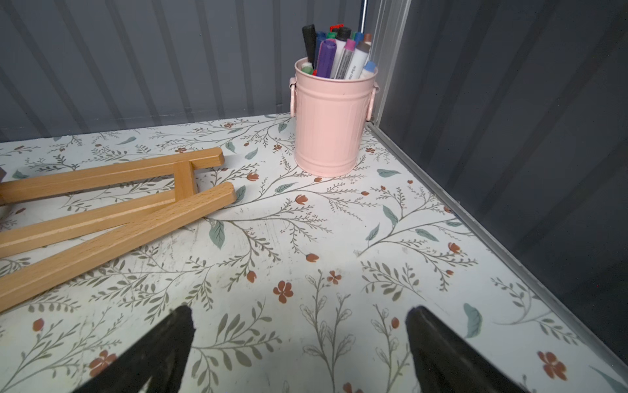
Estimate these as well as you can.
In camera coordinates, the point at (317, 109) has a depth of 24.0 cm.
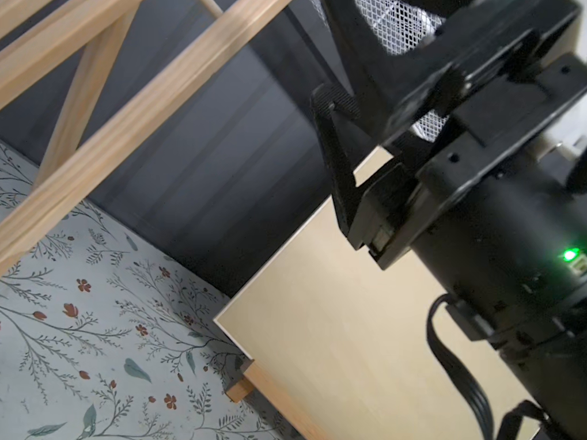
In camera coordinates, the point at (184, 82) has a depth of 20.1 cm.
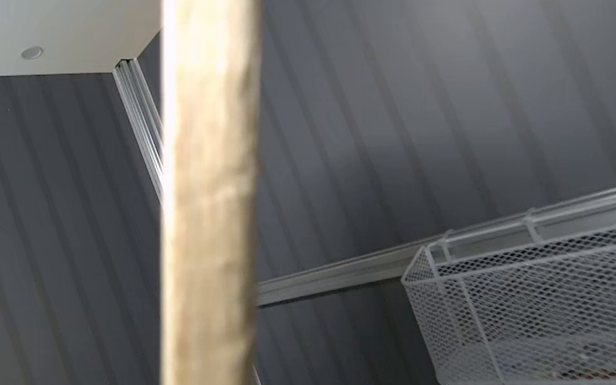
In camera coordinates, the point at (394, 367) has a depth of 62.7 cm.
